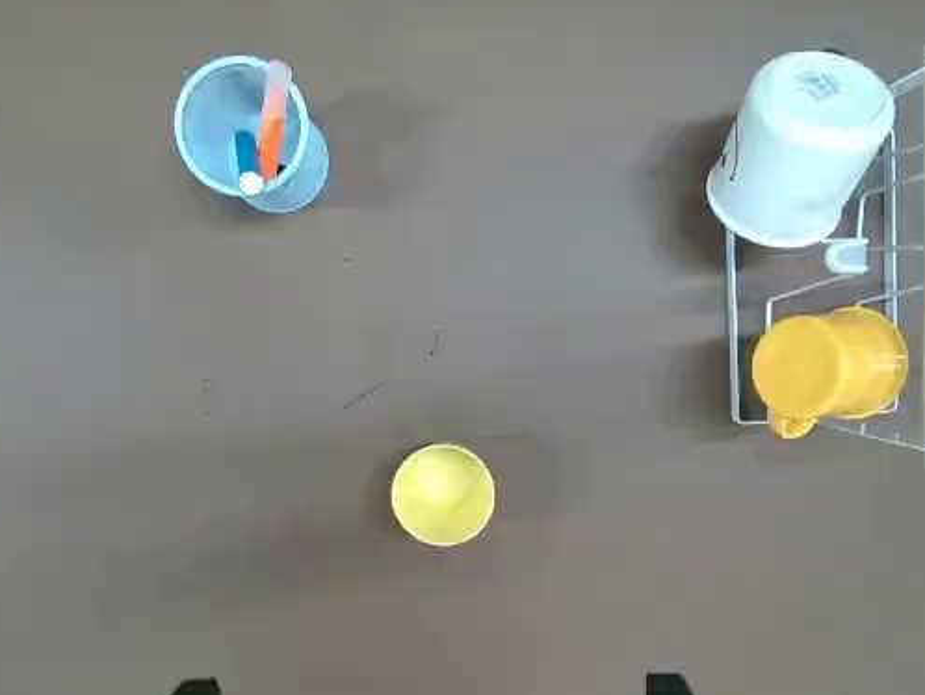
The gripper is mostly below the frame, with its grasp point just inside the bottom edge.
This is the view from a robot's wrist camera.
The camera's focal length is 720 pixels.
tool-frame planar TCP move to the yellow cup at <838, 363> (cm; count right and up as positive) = +22.6, +6.0
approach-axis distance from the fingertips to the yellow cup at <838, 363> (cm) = 29.0
